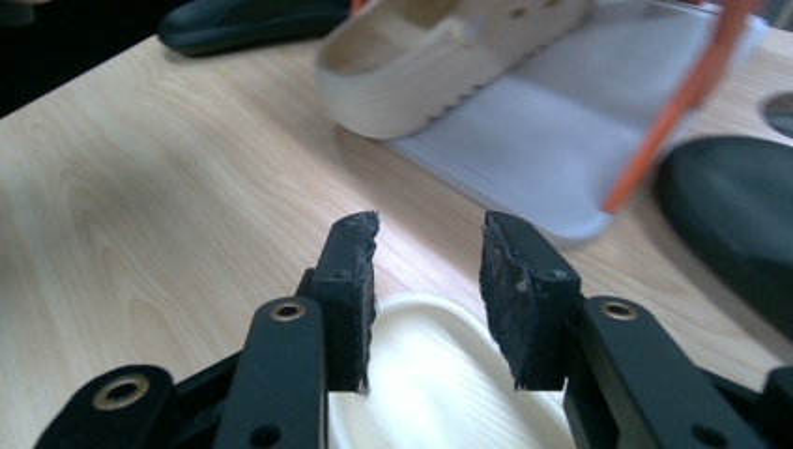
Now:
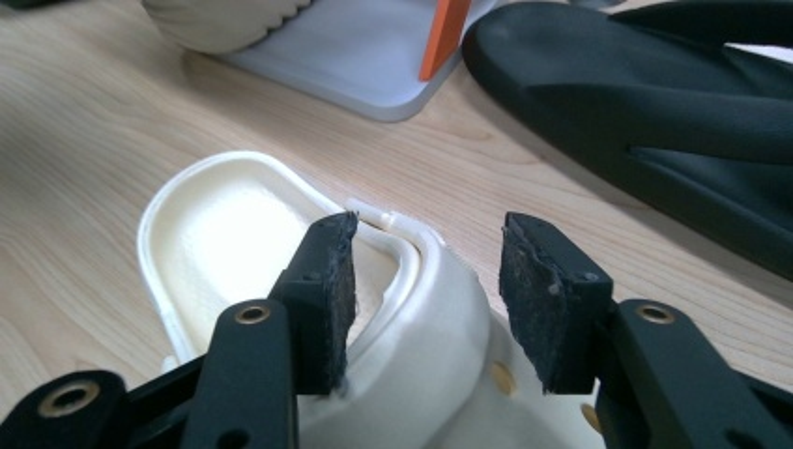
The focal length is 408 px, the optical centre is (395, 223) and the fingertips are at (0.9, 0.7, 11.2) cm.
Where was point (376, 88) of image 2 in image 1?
[546, 210]
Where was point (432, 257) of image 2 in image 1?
out of view
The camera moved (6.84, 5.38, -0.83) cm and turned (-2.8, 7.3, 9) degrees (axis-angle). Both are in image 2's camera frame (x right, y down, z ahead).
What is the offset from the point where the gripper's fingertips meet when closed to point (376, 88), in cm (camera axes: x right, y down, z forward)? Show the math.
Same point in image 1: (546, 210)
Lens distortion: small
Corrected for the turn = (546, 210) rotated by (2.8, -7.3, -9) degrees = (485, 172)
Shift in x = 485 - 376 = 109 px
Pixels from centre = 485 - 395 = 90 px
Depth = (focal length * move right - pixels from centre * move ahead) / shift = (408 * 6.84 - 90 * (-0.83)) / 109 = (2790.72 - (-74.7)) / 109 = 2865.42 / 109 = 26.3 cm
Right of the camera = (x - centre x) * depth / focal length = (376 - 395) * 26.3 / 408 = -1.2 cm
Down from the camera = (y - centre y) * depth / focal length = (88 - 223) * 26.3 / 408 = -8.7 cm
Offset = (right, down, depth) - fingertips = (-1.2, -8.7, 26.3) - (0.9, 0.7, 11.2) = (-2.1, -9.4, 15.1) cm
Between the fingers? no
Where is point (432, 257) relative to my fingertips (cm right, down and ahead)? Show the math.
Same point in image 1: out of view, so can't triangulate
Depth by eye ≈ 11.4 cm
Right of the camera = (x - centre x) * depth / focal length = (432 - 395) * 11.4 / 408 = 1.0 cm
Down from the camera = (y - centre y) * depth / focal length = (257 - 223) * 11.4 / 408 = 1.0 cm
Offset = (right, down, depth) - fingertips = (1.0, 1.0, 11.4) - (0.9, 0.7, 11.2) = (0.1, 0.3, 0.2) cm
Between the fingers? yes
